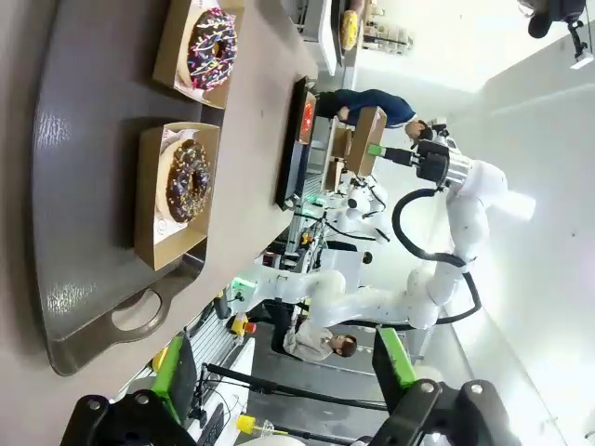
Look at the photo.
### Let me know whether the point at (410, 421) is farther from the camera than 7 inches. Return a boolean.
false

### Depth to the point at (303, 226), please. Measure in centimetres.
approximately 287.4 centimetres

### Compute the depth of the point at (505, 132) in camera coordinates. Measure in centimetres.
approximately 315.6 centimetres

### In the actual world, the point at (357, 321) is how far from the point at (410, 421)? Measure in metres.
approximately 1.058 metres

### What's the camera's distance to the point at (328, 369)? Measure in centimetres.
approximately 430.5 centimetres

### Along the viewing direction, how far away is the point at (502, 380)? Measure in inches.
approximately 92.9 inches

